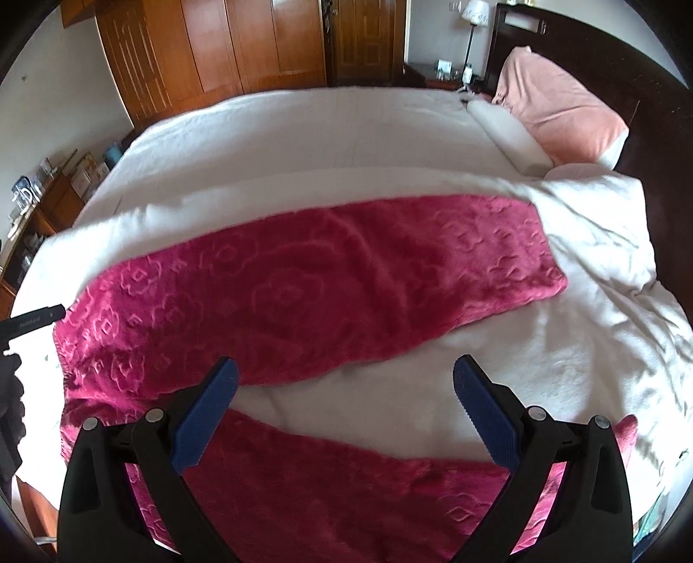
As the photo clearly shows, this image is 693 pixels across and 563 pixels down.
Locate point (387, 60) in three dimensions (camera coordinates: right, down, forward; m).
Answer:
(0.515, -2.620, 2.276)

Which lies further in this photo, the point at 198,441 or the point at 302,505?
the point at 302,505

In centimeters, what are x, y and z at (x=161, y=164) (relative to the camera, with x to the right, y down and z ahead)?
(-71.7, -46.3, 78.3)

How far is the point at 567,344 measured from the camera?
248 millimetres

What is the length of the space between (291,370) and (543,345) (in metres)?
0.311

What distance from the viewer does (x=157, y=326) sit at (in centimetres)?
29.7

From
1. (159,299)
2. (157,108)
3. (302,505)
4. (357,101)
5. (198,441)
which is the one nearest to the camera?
(198,441)

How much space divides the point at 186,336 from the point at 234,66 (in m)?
2.563

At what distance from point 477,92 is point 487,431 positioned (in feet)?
5.424

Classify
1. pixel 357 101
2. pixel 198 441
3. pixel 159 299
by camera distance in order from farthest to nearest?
pixel 357 101
pixel 159 299
pixel 198 441

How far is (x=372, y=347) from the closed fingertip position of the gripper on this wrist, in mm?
174

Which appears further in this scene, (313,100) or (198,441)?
(313,100)

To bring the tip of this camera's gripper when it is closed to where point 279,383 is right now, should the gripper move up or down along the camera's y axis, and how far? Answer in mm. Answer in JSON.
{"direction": "down", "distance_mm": 78}

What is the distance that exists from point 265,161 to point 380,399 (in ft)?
2.378

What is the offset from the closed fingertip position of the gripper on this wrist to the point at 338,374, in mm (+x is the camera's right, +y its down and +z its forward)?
(-8, 68, 161)

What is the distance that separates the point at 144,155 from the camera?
0.853 meters

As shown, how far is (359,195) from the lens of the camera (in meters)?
0.399

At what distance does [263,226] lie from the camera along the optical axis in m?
0.346

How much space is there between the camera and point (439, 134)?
797mm

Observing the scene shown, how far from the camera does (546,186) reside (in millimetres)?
411

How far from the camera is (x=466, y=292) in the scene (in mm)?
297

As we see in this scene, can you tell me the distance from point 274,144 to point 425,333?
2.555 ft

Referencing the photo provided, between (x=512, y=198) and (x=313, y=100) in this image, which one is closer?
(x=512, y=198)

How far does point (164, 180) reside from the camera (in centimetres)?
72.0

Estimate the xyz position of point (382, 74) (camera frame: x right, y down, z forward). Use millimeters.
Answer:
(458, -2509, 2442)

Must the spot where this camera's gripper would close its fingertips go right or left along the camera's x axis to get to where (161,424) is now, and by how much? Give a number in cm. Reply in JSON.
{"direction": "left", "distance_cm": 5.8}

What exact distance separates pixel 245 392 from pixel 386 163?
67.1 cm
